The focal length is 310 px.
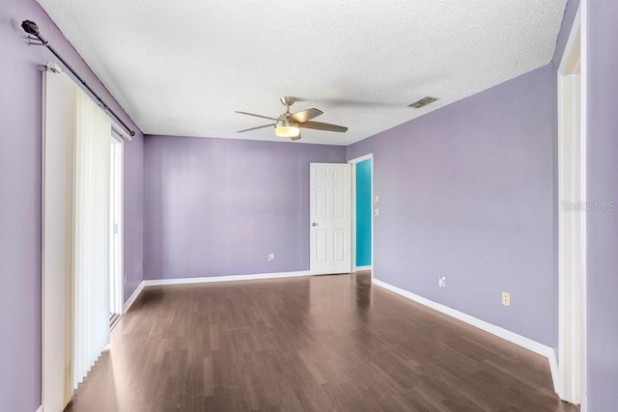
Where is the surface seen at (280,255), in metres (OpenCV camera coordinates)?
(-0.54, 0.93, 5.88)

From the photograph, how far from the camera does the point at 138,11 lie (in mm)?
1904

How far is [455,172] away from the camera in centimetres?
367

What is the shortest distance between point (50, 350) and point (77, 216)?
2.86ft

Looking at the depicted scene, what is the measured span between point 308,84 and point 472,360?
2878mm

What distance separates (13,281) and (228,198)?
4.08 m

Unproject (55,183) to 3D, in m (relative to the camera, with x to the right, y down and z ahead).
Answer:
(-1.57, -0.14, 1.93)

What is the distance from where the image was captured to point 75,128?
2.16 meters

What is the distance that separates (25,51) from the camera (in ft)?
5.52

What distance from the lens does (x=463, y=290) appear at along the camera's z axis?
3547 millimetres

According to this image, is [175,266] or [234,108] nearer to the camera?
[234,108]

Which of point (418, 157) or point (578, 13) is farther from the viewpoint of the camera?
point (418, 157)

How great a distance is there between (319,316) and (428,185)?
219 cm

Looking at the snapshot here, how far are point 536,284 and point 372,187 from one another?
3.00 metres

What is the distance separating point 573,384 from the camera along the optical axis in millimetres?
2006

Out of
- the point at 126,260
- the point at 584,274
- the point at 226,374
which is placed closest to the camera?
the point at 584,274

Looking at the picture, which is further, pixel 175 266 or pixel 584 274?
pixel 175 266

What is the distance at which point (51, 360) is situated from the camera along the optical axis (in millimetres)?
1869

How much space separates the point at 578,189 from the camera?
6.63ft

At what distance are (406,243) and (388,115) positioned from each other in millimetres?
1841

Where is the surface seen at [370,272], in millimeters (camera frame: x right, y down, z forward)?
(1238, 1345, 6297)

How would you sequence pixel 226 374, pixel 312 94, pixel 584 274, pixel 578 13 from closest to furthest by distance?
pixel 584 274
pixel 578 13
pixel 226 374
pixel 312 94

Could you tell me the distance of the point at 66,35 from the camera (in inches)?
85.8
